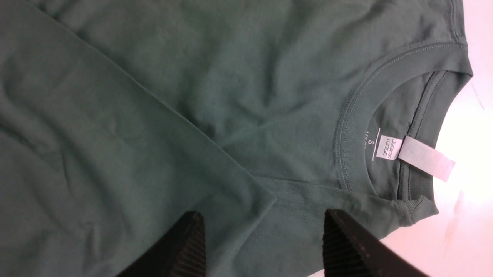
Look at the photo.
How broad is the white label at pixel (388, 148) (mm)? 20 mm
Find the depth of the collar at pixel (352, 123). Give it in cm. 31.0 cm
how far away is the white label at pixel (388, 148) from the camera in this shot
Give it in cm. 31.5 cm
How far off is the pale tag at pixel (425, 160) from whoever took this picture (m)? 0.310 m
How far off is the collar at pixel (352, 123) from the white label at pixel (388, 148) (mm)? 41 mm
